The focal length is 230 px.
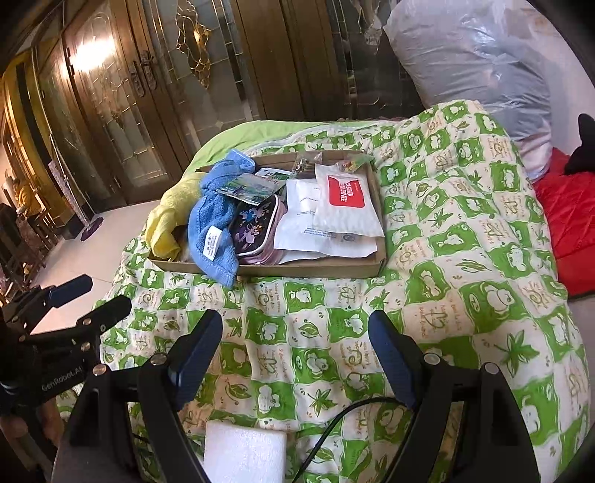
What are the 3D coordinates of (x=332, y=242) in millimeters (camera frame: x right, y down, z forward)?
(40, -7, 243)

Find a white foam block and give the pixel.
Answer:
[245,451]

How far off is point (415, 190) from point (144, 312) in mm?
393

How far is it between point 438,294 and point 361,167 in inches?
8.42

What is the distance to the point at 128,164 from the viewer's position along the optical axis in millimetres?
1288

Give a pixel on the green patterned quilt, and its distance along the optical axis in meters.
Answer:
(446, 260), 0.153 meters

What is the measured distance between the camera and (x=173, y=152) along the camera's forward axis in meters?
1.218

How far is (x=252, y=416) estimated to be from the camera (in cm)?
16.0

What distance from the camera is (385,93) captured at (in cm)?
82.0

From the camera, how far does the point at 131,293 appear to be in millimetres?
261

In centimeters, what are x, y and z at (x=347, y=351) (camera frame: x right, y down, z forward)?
(4.7, 9.2, 18.7)

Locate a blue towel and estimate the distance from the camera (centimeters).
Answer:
(212,230), 23.1 centimeters

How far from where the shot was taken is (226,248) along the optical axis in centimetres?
24.4

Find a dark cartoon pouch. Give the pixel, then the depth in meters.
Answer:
(257,230), 0.259 meters

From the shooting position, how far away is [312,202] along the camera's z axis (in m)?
0.273

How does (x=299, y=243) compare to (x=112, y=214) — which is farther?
(x=112, y=214)

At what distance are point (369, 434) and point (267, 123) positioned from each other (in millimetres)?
547

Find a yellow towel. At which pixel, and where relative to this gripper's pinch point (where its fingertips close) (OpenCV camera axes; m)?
[167,219], offset (-0.164, -0.074, 0.130)

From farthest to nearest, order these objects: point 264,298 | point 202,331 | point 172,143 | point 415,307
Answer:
point 172,143 → point 264,298 → point 415,307 → point 202,331

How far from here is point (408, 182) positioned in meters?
0.280

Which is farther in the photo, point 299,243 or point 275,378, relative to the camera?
point 299,243

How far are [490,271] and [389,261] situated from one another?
0.354 feet

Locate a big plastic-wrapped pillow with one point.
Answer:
(472, 60)
